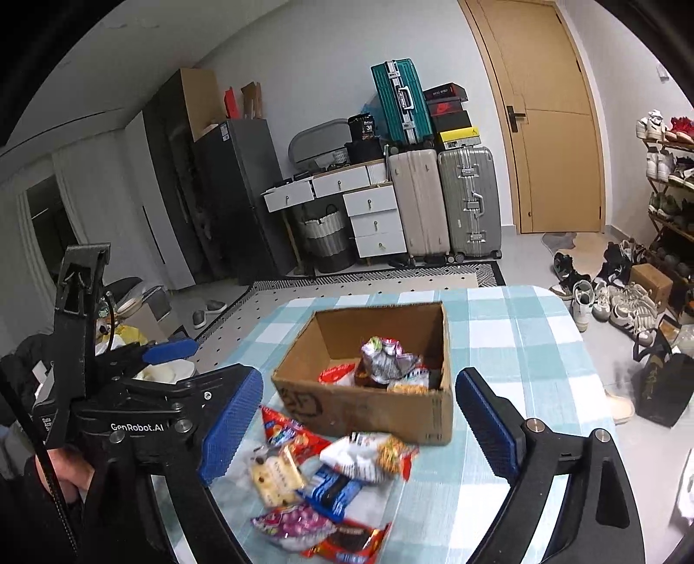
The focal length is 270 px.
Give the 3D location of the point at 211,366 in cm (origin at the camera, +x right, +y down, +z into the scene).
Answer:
(-83.3, 37.5, 130.4)

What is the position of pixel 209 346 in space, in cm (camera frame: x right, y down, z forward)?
(-96.7, 30.0, 150.6)

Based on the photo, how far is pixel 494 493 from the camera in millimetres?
192

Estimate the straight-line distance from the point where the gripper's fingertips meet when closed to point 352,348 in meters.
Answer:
0.300

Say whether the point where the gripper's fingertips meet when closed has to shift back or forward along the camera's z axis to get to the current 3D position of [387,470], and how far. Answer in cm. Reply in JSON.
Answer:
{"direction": "forward", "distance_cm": 7.8}

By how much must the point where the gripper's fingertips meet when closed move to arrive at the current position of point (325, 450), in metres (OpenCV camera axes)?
(-0.034, 0.108, 0.097)

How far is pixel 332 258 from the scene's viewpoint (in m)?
1.984

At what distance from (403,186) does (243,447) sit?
5.262 feet

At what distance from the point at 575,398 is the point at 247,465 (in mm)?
448

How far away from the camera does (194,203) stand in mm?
2129

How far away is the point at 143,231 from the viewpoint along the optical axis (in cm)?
248.6

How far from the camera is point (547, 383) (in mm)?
285

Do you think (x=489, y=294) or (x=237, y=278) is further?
(x=237, y=278)

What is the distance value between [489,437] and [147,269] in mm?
3802

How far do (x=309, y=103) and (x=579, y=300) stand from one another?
2348 millimetres

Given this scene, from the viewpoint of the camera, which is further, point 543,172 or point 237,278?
point 237,278

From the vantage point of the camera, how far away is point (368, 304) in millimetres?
594

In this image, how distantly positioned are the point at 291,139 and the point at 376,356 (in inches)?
91.81

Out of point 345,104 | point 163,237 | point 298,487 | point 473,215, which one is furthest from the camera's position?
point 163,237

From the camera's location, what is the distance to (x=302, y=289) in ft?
6.248

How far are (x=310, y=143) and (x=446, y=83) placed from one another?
1217 mm

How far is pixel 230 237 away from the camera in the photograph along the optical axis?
213.3cm

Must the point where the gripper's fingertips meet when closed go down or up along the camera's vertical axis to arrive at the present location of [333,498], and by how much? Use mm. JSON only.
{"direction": "down", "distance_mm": 155}

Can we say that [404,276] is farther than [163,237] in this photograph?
No

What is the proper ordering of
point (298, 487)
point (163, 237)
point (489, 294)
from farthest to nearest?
point (163, 237)
point (489, 294)
point (298, 487)

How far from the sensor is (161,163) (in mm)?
1955

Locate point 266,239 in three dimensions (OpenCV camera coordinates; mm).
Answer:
(-754, -488, 2017)
